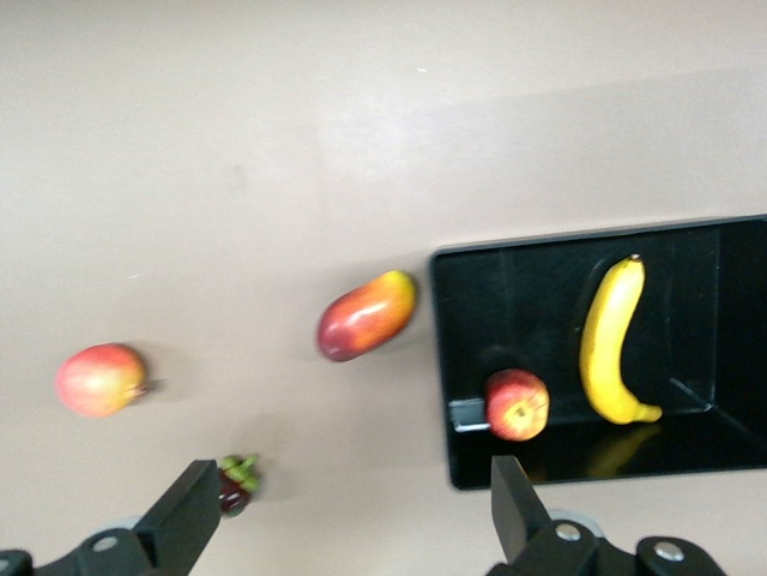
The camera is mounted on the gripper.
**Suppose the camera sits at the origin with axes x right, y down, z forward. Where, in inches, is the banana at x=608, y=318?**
(8.9, 1.0, 18.7)

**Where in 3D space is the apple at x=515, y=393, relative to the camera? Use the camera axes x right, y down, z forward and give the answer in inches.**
(5.2, 4.0, 18.7)

